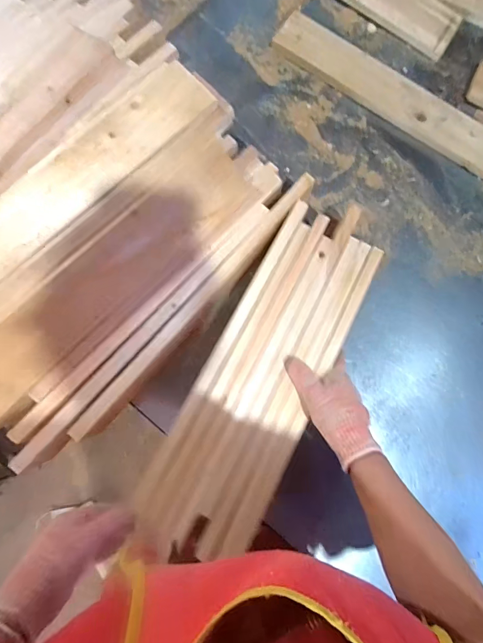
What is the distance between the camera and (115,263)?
1.600 feet

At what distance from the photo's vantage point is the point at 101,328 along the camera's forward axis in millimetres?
506

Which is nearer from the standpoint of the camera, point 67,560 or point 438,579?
point 438,579

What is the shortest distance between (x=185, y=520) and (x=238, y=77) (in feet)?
2.382

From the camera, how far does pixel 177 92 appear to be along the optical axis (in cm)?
50.6

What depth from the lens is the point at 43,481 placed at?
1167 millimetres

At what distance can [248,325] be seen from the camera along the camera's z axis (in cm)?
50.8

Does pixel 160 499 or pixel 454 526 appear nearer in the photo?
pixel 160 499

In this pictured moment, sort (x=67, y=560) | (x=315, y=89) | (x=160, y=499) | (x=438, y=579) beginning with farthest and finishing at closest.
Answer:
(x=315, y=89), (x=160, y=499), (x=67, y=560), (x=438, y=579)

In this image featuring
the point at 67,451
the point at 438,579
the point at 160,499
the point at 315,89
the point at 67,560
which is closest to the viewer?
the point at 438,579

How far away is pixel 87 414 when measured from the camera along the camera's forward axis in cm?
50.0

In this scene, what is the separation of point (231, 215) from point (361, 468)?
38.4 cm

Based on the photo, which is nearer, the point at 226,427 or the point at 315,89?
the point at 226,427

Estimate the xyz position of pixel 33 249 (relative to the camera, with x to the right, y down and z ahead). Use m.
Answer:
(-0.251, -0.088, 0.472)

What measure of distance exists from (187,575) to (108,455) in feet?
3.700

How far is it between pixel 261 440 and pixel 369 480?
0.486ft

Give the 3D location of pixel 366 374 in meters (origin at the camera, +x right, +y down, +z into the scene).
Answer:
(0.213, 0.090, 0.576)

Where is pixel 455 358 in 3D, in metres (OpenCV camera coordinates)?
(0.376, 0.065, 0.583)

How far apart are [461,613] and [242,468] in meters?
0.276

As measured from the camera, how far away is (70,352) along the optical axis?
503mm

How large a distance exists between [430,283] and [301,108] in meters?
0.398

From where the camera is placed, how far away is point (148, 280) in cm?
51.0

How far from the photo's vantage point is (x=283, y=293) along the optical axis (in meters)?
0.511
